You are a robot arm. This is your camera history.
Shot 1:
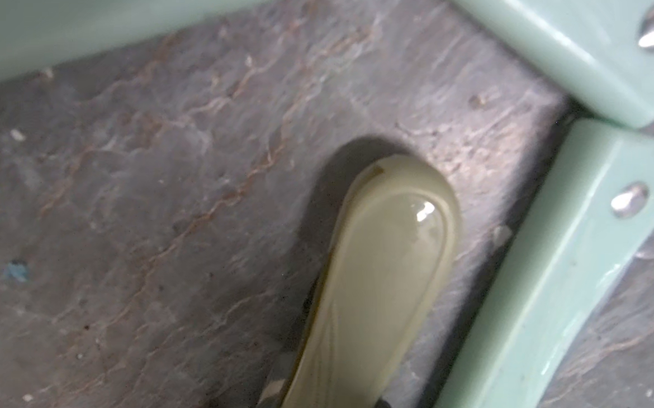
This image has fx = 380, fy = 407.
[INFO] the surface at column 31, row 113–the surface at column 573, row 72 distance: 9 centimetres
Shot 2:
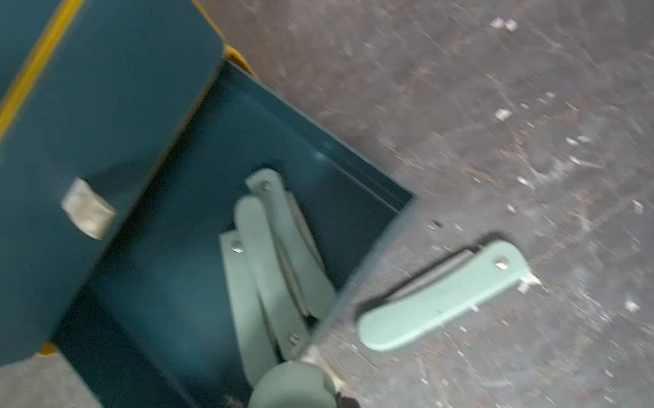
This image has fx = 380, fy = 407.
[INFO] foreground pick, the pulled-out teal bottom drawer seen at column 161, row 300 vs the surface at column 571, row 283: The surface at column 571, row 283
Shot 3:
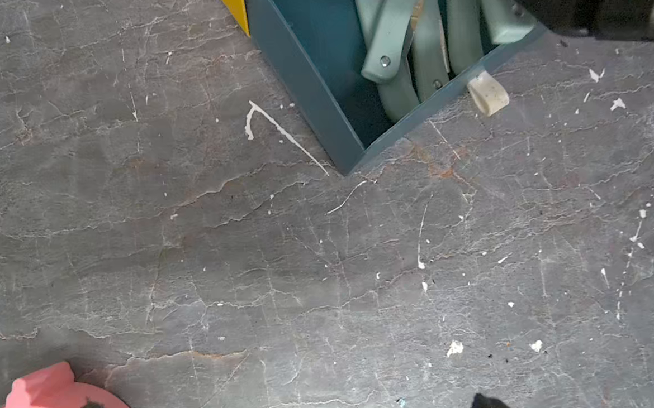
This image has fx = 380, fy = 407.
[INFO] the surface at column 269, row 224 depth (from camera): 24 centimetres
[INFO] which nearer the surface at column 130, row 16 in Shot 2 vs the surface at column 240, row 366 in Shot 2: The surface at column 130, row 16 in Shot 2
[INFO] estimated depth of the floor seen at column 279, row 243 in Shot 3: 23 centimetres
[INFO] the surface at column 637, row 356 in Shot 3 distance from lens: 25 centimetres
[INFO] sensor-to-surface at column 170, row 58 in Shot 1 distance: 6 centimetres
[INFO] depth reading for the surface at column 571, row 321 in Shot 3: 25 centimetres
